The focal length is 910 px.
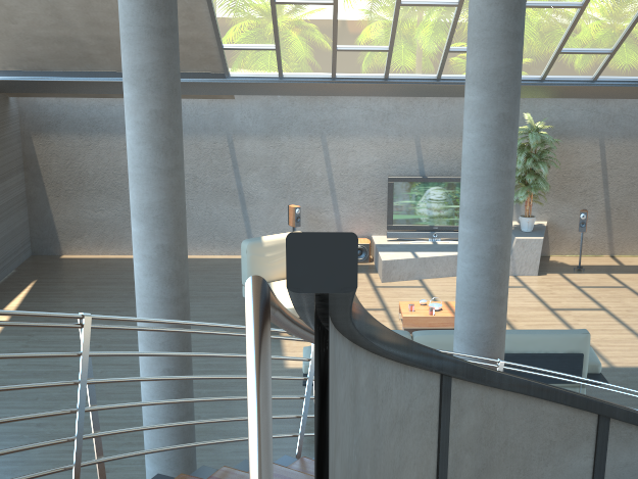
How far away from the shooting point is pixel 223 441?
15.2ft

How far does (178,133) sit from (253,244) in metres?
5.78

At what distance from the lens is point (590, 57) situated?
1252cm

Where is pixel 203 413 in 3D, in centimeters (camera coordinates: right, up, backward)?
(-117, -176, -920)

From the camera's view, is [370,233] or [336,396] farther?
[370,233]

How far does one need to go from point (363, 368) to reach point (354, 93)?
11.3 m

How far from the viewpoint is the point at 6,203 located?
14.0 meters

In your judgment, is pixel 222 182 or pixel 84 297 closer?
pixel 84 297

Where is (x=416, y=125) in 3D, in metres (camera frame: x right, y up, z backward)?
(1.58, 1.84, -14.60)

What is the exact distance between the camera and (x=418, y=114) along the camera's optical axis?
47.8ft

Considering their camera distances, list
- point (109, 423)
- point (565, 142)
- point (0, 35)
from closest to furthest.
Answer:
point (109, 423) → point (0, 35) → point (565, 142)

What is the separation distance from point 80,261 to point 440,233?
5.83 m

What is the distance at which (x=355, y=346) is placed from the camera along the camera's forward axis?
7.83 ft

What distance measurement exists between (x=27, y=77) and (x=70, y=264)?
3.06 metres

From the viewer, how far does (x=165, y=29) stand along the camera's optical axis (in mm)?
6016

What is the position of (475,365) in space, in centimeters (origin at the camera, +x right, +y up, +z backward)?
(67, -54, -382)

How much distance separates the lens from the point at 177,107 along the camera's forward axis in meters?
6.20

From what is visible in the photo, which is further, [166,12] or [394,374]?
[166,12]

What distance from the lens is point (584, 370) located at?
8.83m

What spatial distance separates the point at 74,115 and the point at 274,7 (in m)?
4.81

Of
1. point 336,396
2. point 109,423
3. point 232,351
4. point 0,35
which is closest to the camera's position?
point 336,396

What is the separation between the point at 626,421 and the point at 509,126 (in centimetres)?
212

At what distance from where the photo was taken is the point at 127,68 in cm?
608
